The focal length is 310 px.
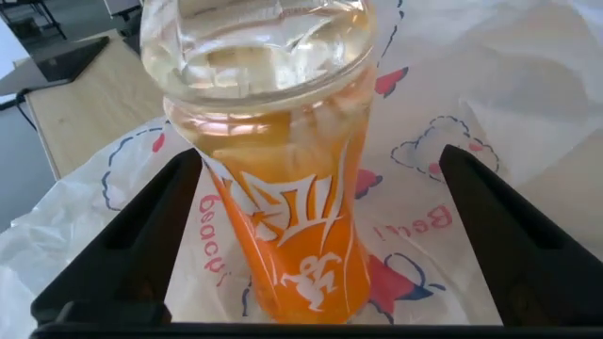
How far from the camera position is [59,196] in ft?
0.570

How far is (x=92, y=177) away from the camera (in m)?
0.181

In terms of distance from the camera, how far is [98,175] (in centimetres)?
18.2

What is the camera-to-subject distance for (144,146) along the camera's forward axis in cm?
18.8
